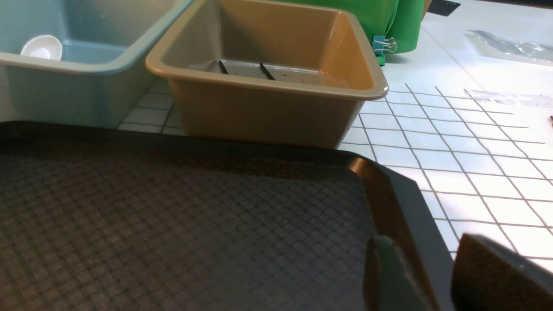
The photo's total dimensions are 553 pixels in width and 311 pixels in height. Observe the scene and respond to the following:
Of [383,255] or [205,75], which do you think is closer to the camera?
[383,255]

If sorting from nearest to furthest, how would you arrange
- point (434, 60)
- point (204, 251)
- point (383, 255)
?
1. point (383, 255)
2. point (204, 251)
3. point (434, 60)

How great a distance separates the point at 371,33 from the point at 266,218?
0.428m

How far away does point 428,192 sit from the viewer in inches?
15.85

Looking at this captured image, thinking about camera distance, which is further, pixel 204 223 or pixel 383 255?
pixel 204 223

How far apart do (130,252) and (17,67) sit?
0.197 meters

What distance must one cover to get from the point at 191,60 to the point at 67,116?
159mm

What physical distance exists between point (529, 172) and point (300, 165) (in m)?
0.273

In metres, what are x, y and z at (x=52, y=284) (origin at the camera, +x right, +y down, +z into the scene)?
(-0.153, 0.080, 0.259)

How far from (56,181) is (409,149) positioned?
1.215ft

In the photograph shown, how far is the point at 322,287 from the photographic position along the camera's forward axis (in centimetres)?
27.9

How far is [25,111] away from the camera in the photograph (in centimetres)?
38.7

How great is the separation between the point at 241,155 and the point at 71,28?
0.389 meters

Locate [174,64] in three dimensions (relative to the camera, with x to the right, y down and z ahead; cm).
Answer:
(-11.4, -10.1, 40.6)

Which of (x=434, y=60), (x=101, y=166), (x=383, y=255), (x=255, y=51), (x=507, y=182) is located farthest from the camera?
(x=434, y=60)

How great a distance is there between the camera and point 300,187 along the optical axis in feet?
1.217

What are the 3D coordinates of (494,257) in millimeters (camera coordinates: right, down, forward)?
(51, 23, 95)

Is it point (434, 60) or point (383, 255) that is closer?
point (383, 255)

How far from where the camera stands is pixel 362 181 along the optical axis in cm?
38.9

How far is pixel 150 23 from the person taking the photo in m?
0.586

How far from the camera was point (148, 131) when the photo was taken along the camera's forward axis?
1.409ft

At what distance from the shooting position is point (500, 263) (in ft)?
0.303

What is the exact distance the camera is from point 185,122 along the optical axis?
1.296 ft
